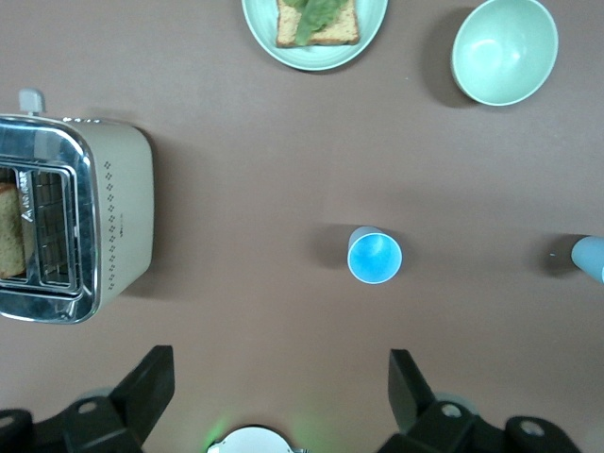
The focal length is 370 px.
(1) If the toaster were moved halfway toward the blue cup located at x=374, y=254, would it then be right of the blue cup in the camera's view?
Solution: no
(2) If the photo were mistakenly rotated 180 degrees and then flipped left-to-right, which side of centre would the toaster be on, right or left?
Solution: left
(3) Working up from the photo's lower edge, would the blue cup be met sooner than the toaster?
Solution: yes
